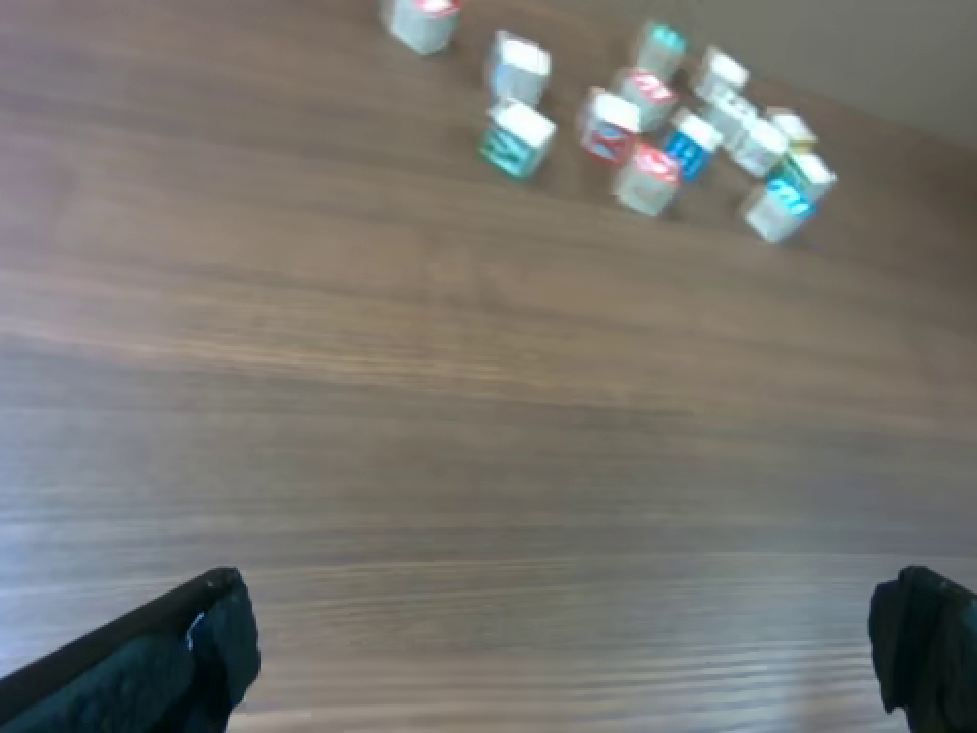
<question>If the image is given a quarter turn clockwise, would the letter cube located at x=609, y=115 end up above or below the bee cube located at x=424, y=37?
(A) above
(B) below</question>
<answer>(B)</answer>
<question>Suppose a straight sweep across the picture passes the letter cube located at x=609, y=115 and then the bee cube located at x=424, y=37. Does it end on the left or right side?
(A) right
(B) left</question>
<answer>(B)</answer>
